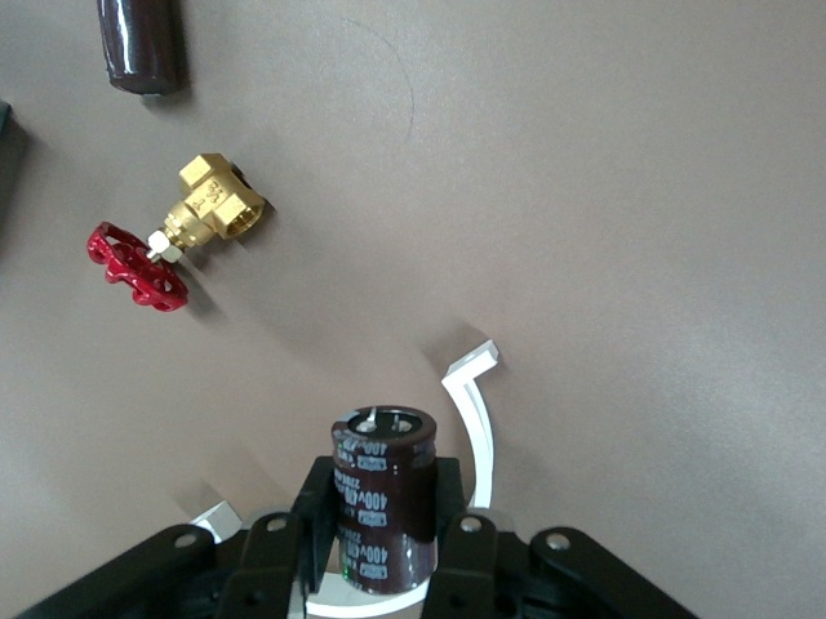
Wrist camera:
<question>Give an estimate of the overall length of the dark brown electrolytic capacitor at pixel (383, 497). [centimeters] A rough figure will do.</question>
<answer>5</answer>
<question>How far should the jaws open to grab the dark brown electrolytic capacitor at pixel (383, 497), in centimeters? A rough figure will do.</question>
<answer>3</answer>
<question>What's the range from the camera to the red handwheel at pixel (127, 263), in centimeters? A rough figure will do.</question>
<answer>22</answer>
